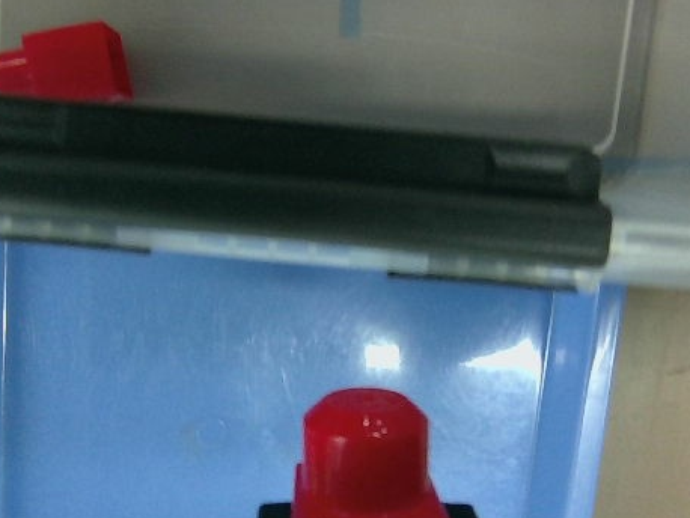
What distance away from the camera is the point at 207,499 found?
0.370 m

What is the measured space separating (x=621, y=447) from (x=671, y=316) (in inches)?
2.94

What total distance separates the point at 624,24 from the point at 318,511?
0.300 meters

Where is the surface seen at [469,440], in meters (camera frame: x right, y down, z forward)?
(0.066, 0.097, 0.371)

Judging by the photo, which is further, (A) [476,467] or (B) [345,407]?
(A) [476,467]

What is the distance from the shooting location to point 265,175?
0.606 feet

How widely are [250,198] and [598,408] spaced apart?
0.789 feet

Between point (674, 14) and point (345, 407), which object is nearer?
point (345, 407)

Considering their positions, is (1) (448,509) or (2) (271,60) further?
(2) (271,60)

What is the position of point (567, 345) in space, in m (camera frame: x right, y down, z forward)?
(0.114, 0.045, 0.359)

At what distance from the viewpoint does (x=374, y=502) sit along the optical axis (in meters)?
0.146

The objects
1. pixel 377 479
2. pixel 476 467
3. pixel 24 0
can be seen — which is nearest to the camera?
pixel 377 479

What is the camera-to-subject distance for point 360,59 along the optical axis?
0.347 m

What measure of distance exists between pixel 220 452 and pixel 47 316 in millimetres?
115

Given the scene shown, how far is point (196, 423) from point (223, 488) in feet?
0.128

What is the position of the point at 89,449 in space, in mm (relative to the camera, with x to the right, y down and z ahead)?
(-137, 102, 365)

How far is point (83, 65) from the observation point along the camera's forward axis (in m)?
0.312

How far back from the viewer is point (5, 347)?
0.358 m

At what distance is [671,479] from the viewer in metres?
0.377

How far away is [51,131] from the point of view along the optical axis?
0.611 ft

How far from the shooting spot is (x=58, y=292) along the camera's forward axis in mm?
356

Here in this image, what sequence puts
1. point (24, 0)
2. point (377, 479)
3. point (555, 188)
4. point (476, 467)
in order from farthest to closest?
1. point (476, 467)
2. point (24, 0)
3. point (555, 188)
4. point (377, 479)

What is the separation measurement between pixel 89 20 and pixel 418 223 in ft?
0.780
